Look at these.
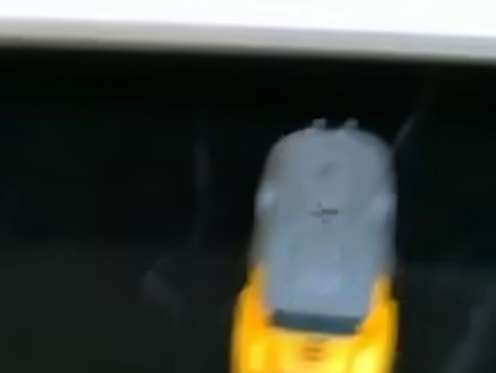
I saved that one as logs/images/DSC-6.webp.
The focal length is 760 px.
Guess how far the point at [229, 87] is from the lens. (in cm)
Approximately 41.3 centimetres

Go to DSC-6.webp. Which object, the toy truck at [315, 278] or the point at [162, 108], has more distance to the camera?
The point at [162, 108]

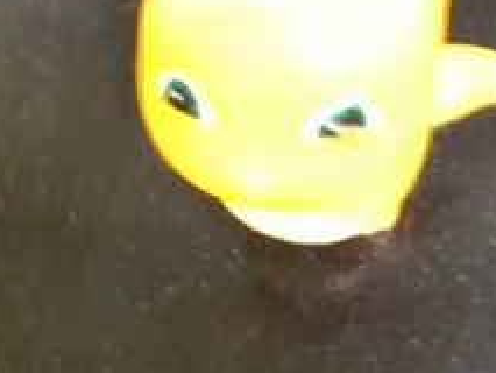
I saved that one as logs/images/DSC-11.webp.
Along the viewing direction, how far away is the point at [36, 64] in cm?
Approximately 29.3 centimetres

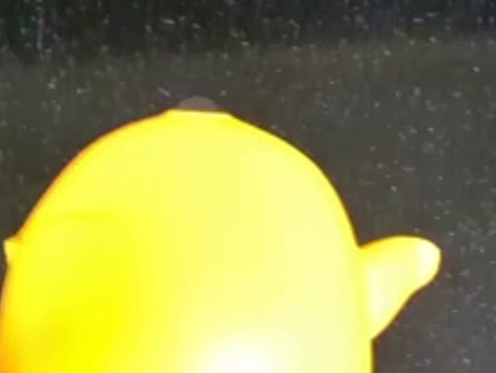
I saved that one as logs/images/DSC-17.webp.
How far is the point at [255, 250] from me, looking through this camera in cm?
Approximately 10.3 centimetres

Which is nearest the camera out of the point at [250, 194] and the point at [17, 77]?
The point at [250, 194]

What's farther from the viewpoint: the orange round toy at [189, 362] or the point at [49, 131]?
The point at [49, 131]

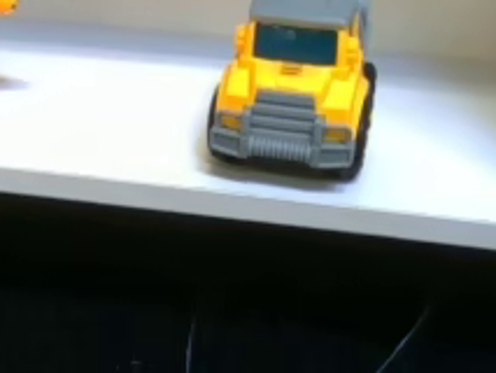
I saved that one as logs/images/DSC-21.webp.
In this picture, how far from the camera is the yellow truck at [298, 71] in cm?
Approximately 29.2 centimetres

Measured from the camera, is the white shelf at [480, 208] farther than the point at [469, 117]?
No

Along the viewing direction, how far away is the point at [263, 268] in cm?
Approximately 41.7 centimetres

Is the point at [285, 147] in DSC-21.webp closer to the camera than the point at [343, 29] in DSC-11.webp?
No

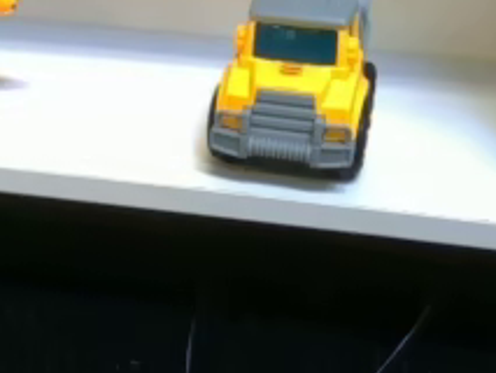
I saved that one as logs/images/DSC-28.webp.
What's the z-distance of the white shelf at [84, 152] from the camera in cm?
Approximately 32.5 centimetres

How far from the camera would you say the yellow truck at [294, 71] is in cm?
Approximately 29.2 centimetres

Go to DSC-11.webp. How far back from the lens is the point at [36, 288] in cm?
Approximately 26.4 centimetres

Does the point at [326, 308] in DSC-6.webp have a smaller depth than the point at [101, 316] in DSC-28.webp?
Yes

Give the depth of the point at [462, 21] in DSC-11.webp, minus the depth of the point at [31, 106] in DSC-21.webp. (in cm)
-9.0 centimetres

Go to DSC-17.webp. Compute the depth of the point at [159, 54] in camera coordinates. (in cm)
Approximately 27.0 centimetres

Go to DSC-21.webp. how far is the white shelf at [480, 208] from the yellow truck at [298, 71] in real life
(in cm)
Approximately 9.0 centimetres

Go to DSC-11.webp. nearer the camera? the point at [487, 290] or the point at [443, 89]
The point at [443, 89]

